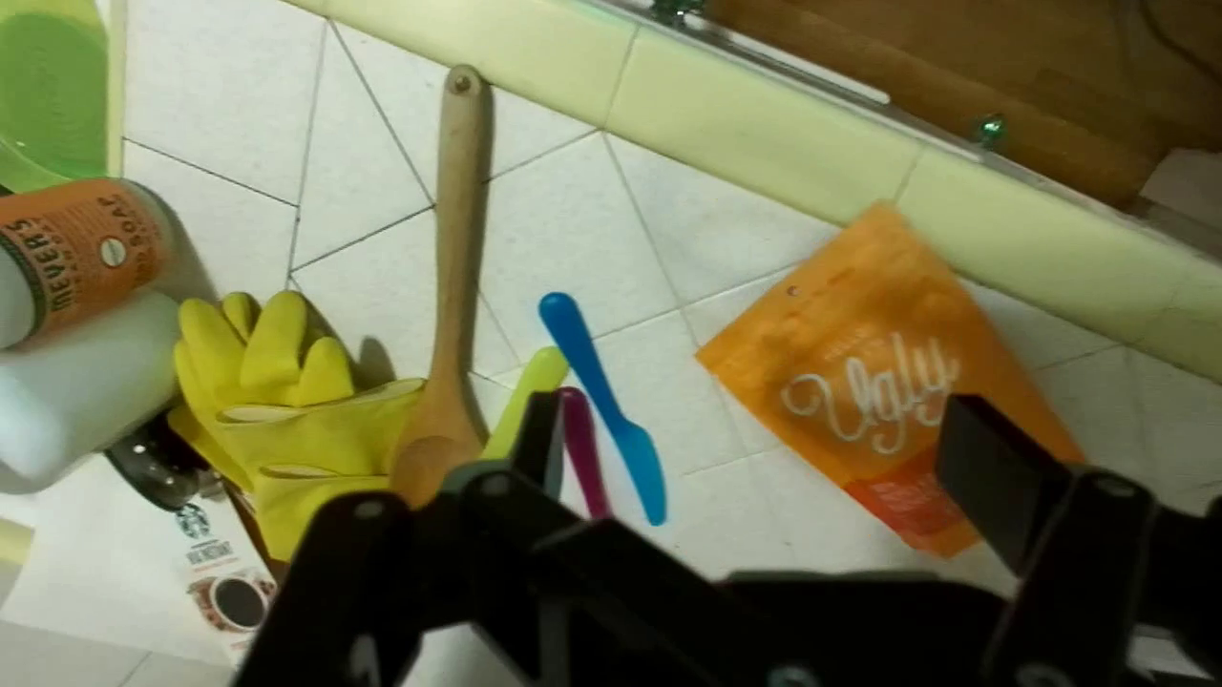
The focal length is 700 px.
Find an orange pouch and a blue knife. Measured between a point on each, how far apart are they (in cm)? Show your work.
Orange pouch: at (859, 363), depth ≈ 38.8 cm
Blue knife: at (597, 382), depth ≈ 43.5 cm
Gap in the image plane ≈ 14.7 cm
Depth gap = 43.5 - 38.8 = 4.7 cm
Distance = sqrt(gap in the image plane^2 + depth gap^2) = sqrt(14.7^2 + 4.7^2) = 15.4 cm
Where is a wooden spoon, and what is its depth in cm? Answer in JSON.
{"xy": [458, 239], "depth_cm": 39.3}
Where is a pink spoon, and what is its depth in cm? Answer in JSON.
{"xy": [584, 458], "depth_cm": 45.6}
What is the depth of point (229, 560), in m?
0.515
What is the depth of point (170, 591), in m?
0.545
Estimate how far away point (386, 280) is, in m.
0.426
